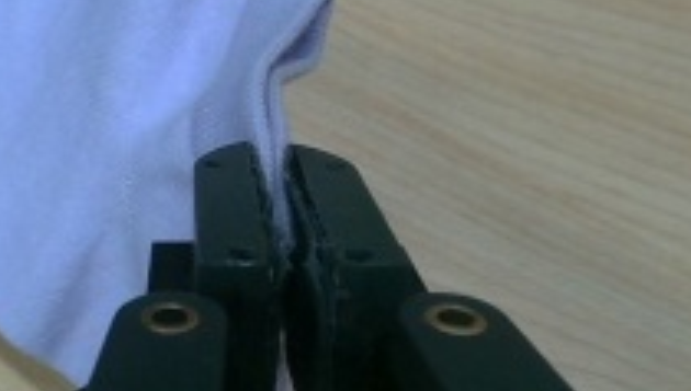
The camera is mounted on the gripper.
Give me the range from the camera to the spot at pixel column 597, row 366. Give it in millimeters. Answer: 155 mm
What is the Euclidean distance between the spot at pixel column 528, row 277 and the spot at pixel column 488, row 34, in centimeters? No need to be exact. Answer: 6 cm
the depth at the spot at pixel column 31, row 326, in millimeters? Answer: 122 mm
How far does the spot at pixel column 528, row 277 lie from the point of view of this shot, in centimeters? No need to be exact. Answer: 16 cm
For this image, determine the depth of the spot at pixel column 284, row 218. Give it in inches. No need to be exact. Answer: 4 in
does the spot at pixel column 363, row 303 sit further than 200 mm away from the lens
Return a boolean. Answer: false
